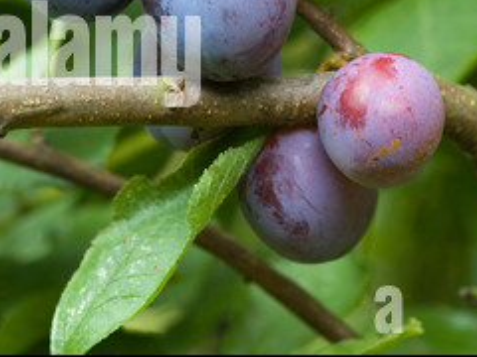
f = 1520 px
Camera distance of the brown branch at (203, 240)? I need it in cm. About 34.4 centimetres
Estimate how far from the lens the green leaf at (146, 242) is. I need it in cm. About 29.3 centimetres
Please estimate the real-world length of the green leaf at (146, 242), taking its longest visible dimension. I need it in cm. About 5.6 centimetres
